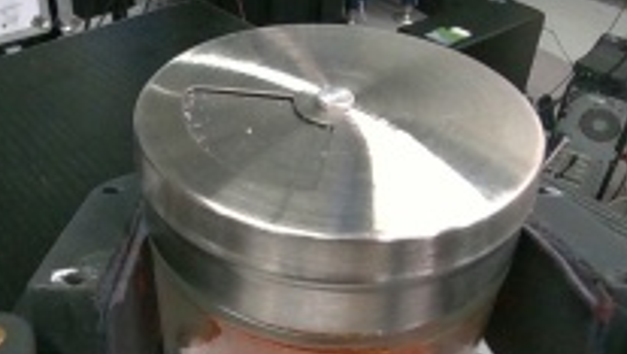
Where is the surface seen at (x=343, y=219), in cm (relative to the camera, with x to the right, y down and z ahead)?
(0.3, 0.4, 6.3)

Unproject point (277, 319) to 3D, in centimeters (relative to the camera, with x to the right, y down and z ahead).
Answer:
(-0.4, 1.5, 6.7)

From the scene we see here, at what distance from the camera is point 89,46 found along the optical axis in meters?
0.312

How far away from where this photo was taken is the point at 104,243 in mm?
77

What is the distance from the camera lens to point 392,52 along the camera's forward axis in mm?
90

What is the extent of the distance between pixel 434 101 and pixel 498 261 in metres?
0.021

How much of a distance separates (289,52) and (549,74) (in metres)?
2.302

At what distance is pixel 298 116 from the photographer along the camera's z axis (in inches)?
3.01

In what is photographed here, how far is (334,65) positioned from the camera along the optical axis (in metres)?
0.087

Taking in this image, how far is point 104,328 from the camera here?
2.62 inches

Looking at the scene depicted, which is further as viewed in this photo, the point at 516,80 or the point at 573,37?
the point at 573,37

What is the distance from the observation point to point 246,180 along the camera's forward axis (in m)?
0.067

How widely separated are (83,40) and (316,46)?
0.851 feet

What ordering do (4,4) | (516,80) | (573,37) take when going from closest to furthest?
(516,80) < (4,4) < (573,37)

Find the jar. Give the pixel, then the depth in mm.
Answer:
(328, 322), 67 mm

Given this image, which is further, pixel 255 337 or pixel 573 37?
pixel 573 37

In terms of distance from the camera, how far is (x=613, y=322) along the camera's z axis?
0.233 feet
